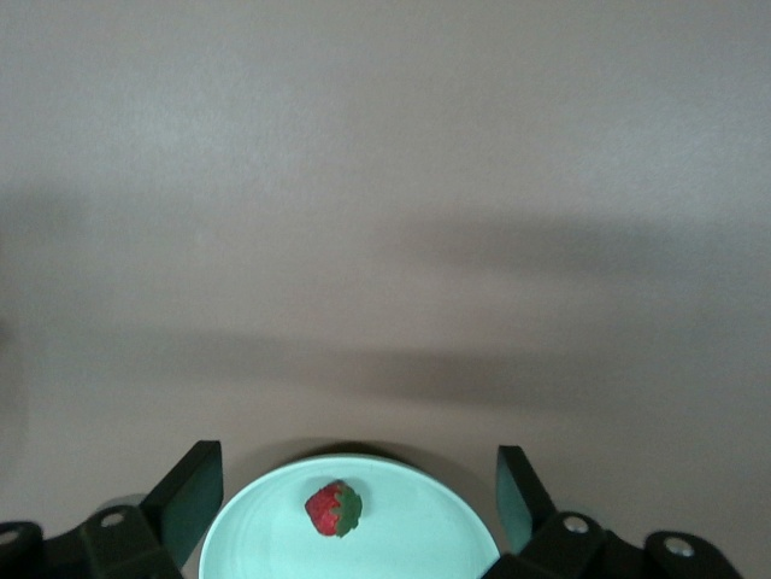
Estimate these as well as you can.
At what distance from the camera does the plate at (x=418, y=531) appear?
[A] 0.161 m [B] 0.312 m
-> [B] 0.312 m
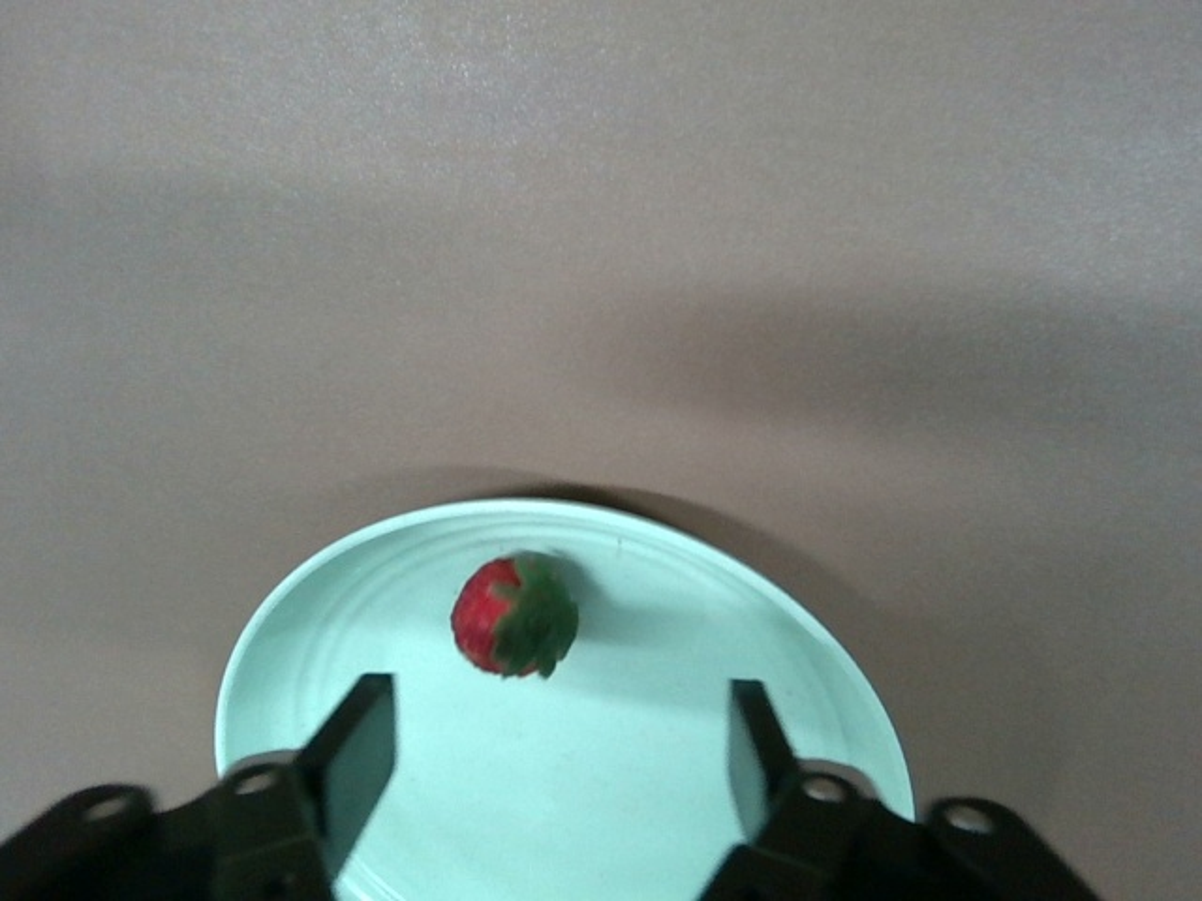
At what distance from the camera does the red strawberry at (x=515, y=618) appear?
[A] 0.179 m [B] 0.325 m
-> [A] 0.179 m
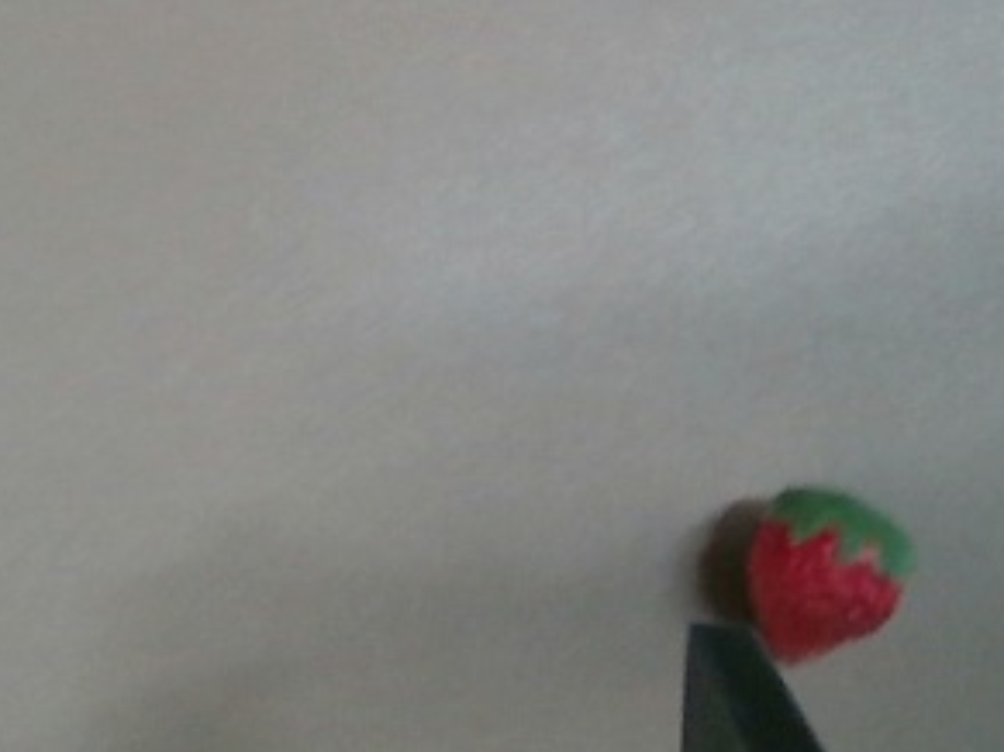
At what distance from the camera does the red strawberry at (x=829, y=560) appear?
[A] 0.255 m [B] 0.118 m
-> [A] 0.255 m
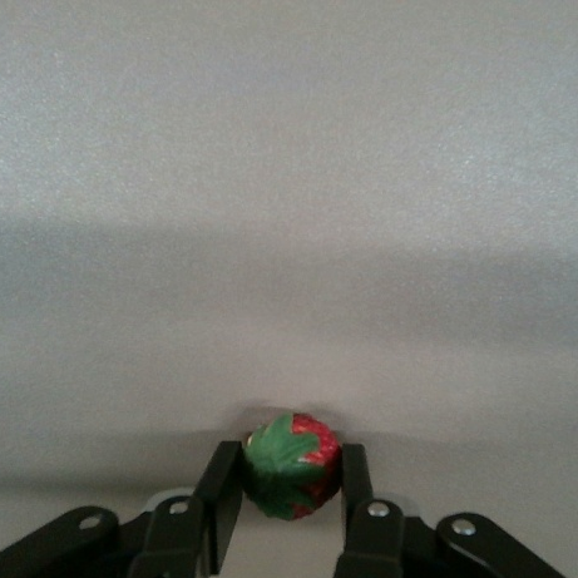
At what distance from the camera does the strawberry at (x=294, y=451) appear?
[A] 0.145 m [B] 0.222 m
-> [A] 0.145 m
